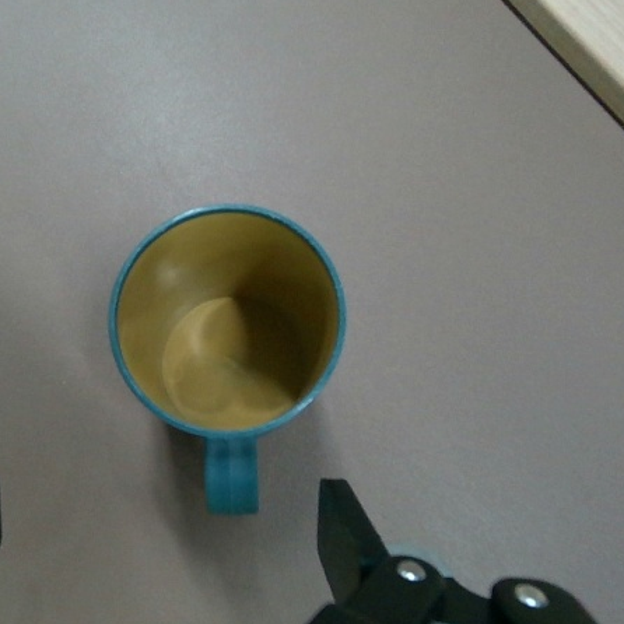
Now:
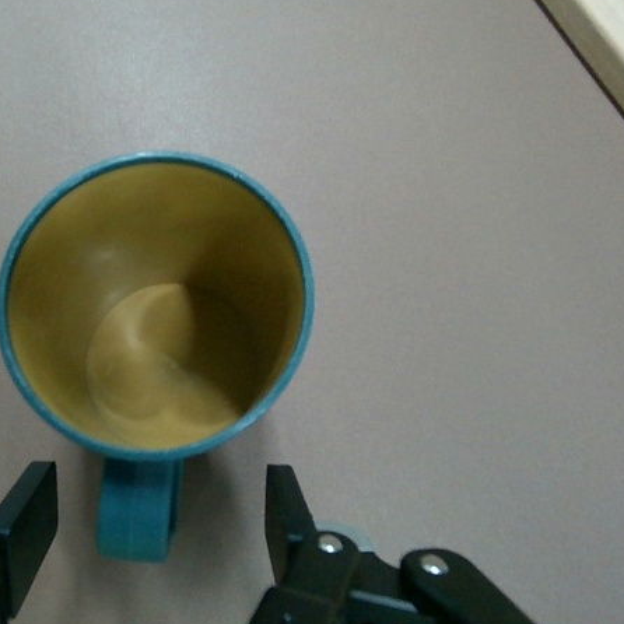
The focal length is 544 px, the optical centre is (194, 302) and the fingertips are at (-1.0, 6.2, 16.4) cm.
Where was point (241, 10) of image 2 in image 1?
[248, 51]
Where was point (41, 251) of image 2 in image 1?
[131, 294]
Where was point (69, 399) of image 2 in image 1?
[160, 397]
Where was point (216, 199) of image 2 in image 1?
[259, 233]
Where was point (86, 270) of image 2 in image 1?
[160, 297]
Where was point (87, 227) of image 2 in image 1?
[161, 265]
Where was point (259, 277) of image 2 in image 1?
[298, 289]
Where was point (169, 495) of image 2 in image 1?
[255, 463]
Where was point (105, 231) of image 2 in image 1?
[174, 266]
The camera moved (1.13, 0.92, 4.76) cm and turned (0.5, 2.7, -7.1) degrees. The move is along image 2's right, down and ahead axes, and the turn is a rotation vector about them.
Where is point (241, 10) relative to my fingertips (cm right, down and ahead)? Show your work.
In image 1: (248, 51)
Lens distortion: small
Without the rotation = (248, 51) rotated by (-0.5, -2.7, 7.1) degrees = (252, 65)
Parallax in y = 65 − 10 = 55 px
Pixels from centre = 65 − 302 = -237 px
Depth = (focal length × move down − pixels from centre × move ahead) ÷ parallax = (544 × 0.92 − (-237) × 4.76) ÷ 55 = (500.48 − (-1128.12)) ÷ 55 = 1628.6 ÷ 55 = 29.6 cm
Right of the camera = (x − centre x) × depth ÷ focal length = (241 − 194) × 29.6 ÷ 544 = 2.6 cm
Down from the camera = (y − centre y) × depth ÷ focal length = (10 − 302) × 29.6 ÷ 544 = -15.9 cm
Offset = (right, down, depth) − fingertips = (2.6, -15.9, 29.6) − (-1.0, 6.2, 16.4) = (3.6, -22.1, 13.2) cm
Between the fingers? no
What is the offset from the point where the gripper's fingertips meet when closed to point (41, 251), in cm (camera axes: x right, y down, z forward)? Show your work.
In image 1: (131, 294)
Lens distortion: small
Without the rotation = (131, 294) rotated by (-0.5, -2.7, 7.1) degrees = (106, 289)
Parallax in x = 106 − 41 = 65 px
Pixels from centre = 106 − 194 = -88 px
Depth = (focal length × move right − pixels from centre × move ahead) ÷ parallax = (544 × 1.13 − (-88) × 4.76) ÷ 65 = (614.72 − (-418.88)) ÷ 65 = 1033.6 ÷ 65 = 15.9 cm
Right of the camera = (x − centre x) × depth ÷ focal length = (41 − 194) × 15.9 ÷ 544 = -4.5 cm
Down from the camera = (y − centre y) × depth ÷ focal length = (251 − 302) × 15.9 ÷ 544 = -1.5 cm
Offset = (right, down, depth) − fingertips = (-4.5, -1.5, 15.9) − (-1.0, 6.2, 16.4) = (-3.5, -7.7, -0.5) cm
Between the fingers? no
